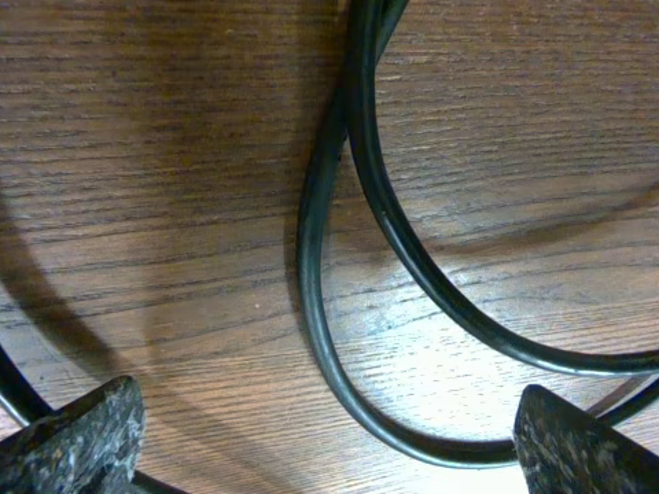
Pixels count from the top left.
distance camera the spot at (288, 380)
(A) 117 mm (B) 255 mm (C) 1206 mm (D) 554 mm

A

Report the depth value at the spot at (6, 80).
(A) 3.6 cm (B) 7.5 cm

B

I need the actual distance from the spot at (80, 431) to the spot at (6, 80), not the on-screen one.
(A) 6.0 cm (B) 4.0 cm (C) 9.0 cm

A

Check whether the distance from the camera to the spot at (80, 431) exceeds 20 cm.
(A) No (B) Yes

A

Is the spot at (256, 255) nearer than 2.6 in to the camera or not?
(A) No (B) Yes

A

